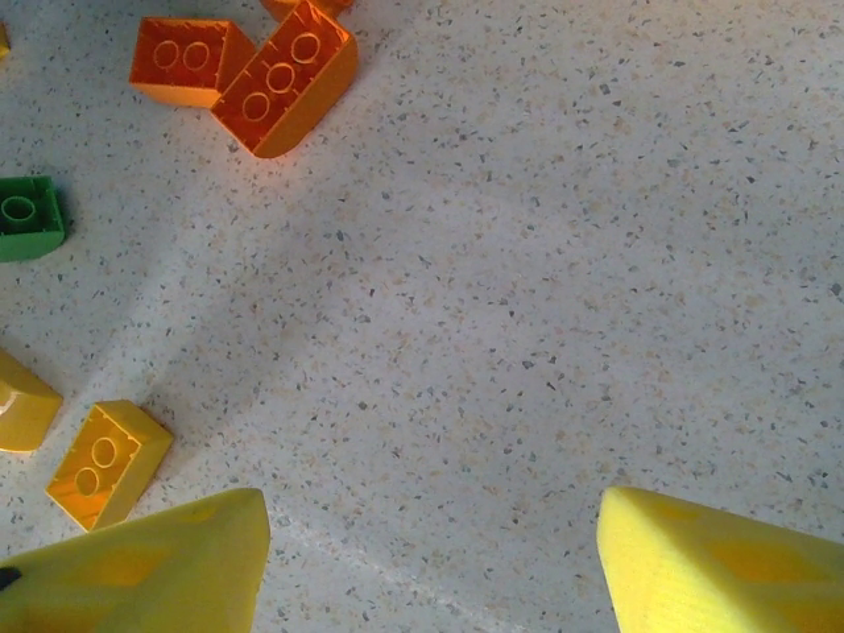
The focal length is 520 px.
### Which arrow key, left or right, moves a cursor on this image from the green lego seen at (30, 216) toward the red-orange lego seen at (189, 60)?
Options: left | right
right

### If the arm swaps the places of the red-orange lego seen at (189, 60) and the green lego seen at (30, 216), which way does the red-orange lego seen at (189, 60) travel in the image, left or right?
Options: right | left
left

